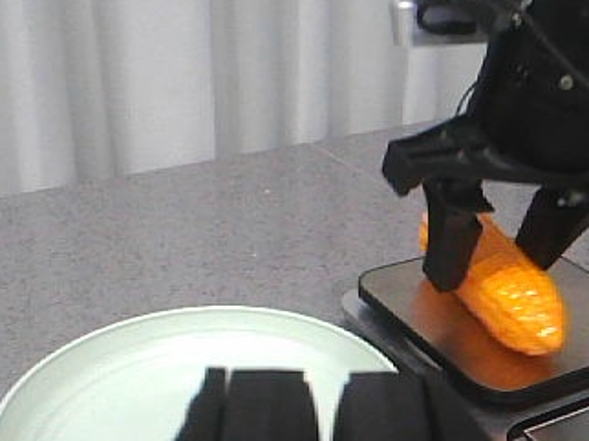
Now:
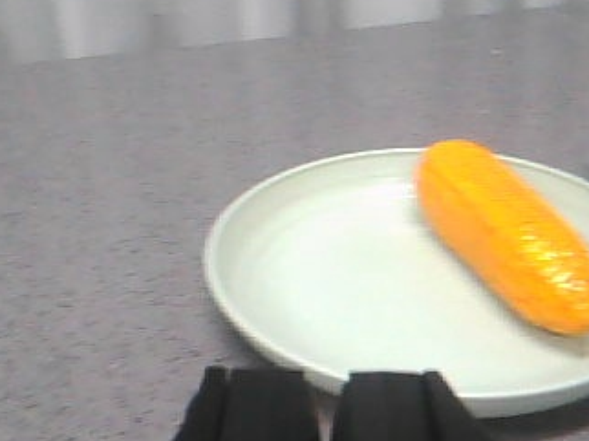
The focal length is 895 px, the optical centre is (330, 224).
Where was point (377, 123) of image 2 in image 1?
[157, 274]
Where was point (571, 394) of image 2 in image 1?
out of view
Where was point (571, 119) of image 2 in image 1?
[332, 257]
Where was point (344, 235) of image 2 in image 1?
[125, 398]
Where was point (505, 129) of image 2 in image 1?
[275, 270]
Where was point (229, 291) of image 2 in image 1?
out of view
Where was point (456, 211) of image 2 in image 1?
hidden
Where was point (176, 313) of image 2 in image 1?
out of view
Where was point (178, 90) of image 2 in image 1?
out of view
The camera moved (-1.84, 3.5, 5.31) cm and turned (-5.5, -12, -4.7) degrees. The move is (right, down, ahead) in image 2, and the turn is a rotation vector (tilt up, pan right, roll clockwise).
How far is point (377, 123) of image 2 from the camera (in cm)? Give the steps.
Match in image 1: (157, 274)
Lens distortion: small
Without the rotation = (157, 274) rotated by (5.5, 12, 4.7) degrees = (347, 181)
Parallax in y = 181 - 123 = 58 px
Pixels from centre = 181 - 224 = -43 px
Depth = (focal length × move down - pixels from centre × move ahead) / parallax = (895 × 3.5 - (-43) × 5.31) / 58 = (3132.5 - (-228.33)) / 58 = 3360.83 / 58 = 57.9 cm
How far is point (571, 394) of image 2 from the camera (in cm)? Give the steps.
Match in image 1: out of view, so can't triangulate
Estimated depth ≈ 30.5 cm
